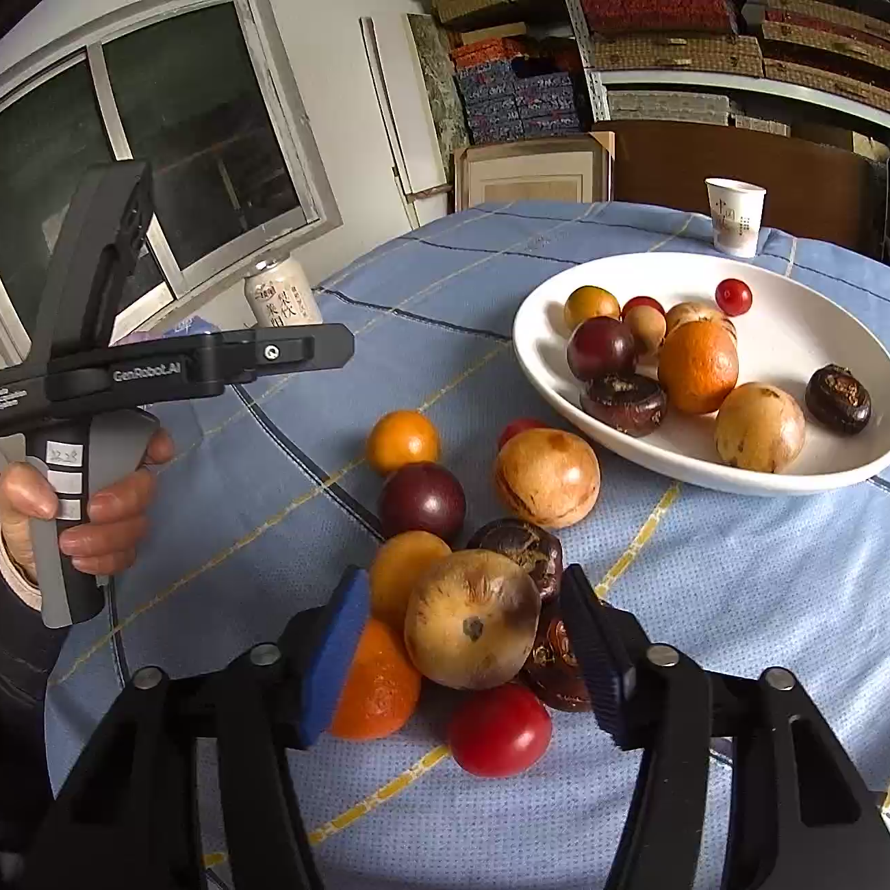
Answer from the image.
### Picture the camera frozen in place: which way must the paper cup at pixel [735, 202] move to reach the horizontal centre of the image?
left

### From the camera's view, does the white plate at pixel [792, 332] sit to the right or to the left of the tan round fruit at pixel [472, 613]?
right

### Looking from the white plate at pixel [792, 332] in the image, is the tan round fruit at pixel [472, 613] up or down?
down

### is the tan round fruit at pixel [472, 613] more than 2 centimeters across
(Y/N)
Y

